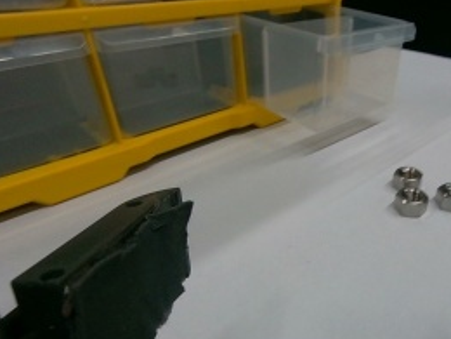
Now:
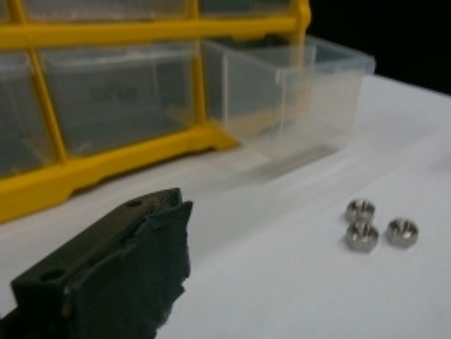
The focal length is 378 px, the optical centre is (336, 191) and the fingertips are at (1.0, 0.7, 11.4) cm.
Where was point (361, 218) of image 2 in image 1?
[409, 184]
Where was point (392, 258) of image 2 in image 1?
[443, 221]
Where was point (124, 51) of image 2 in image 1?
[169, 28]
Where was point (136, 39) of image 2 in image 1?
[180, 16]
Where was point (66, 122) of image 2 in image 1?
[120, 101]
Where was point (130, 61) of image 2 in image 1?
[176, 38]
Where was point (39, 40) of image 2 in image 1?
[92, 21]
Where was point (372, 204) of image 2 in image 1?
[418, 170]
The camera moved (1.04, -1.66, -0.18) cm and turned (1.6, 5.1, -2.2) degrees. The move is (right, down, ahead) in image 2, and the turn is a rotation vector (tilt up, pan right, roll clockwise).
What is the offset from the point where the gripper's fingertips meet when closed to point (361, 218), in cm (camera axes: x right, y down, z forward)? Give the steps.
Match in image 1: (409, 184)
Lens distortion: small
Corrected for the turn = (409, 184) rotated by (-1.6, -5.1, 2.2) degrees = (375, 197)
Parallax in y = 197 − 218 = -21 px
Pixels from centre = 197 − 191 = 6 px
Depth = (focal length × move down − pixels from centre × move ahead) / parallax = (378 × (-1.66) − 6 × (-0.18)) / (-21) = (-627.48 − (-1.08)) / (-21) = -626.4 / (-21) = 29.8 cm
Right of the camera = (x − centre x) × depth / focal length = (361 − 336) × 29.8 / 378 = 2.0 cm
Down from the camera = (y − centre y) × depth / focal length = (218 − 191) × 29.8 / 378 = 2.1 cm
From the fingertips = (right, down, depth) − fingertips = (2.0, 2.1, 29.8) − (1.0, 0.7, 11.4) = (1.0, 1.4, 18.4) cm
Is that point where the fingertips would close? no
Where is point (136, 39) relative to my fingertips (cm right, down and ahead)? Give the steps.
Match in image 1: (180, 16)
Lens distortion: small
Corrected for the turn = (180, 16) rotated by (-1.6, -5.1, 2.2) degrees = (148, 15)
Parallax in y = 15 − 39 = -24 px
Pixels from centre = 15 − 191 = -176 px
Depth = (focal length × move down − pixels from centre × move ahead) / parallax = (378 × (-1.66) − (-176) × (-0.18)) / (-24) = (-627.48 − 31.68) / (-24) = -659.16 / (-24) = 27.5 cm
Right of the camera ≈ -14.7 cm
Down from the camera ≈ -11.2 cm
From the fingertips = (right, down, depth) − fingertips = (-14.7, -11.2, 27.5) − (1.0, 0.7, 11.4) = (-15.7, -11.9, 16.1) cm
Is that point where the fingertips would close? no
